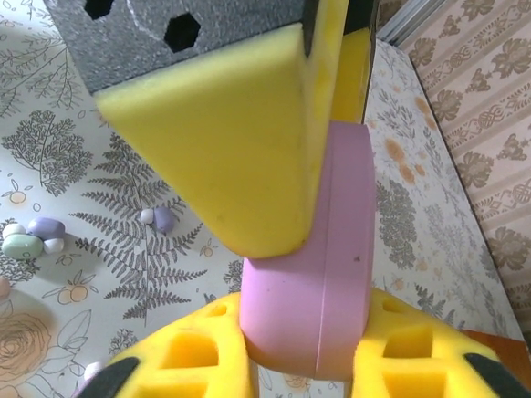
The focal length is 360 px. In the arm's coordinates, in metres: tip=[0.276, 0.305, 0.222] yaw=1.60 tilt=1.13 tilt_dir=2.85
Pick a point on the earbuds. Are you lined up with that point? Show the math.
Earbuds: pixel (161, 219)
Going straight down, the gripper lands at: (127, 378)
Error right in the picture ~ -0.003 m
Error up in the picture ~ 0.112 m
Picture right, in the arm's axes = (cos(yaw), sin(yaw)) = (cos(1.60), sin(1.60)) = (-0.029, 1.000)
Picture up, in the arm's axes = (-sin(yaw), cos(yaw)) = (-1.000, -0.029)
Move = error right * picture right + error up * picture up = -0.003 * (-0.029, 1.000) + 0.112 * (-1.000, -0.029) = (-0.112, -0.006) m
Goal = tip + move = (0.276, 0.305) + (-0.112, -0.006) = (0.164, 0.299) m
Length of the move = sqrt((-0.112)**2 + (-0.006)**2) = 0.112 m
Lined up (within 0.02 m)? 0.112 >= 0.02, so no
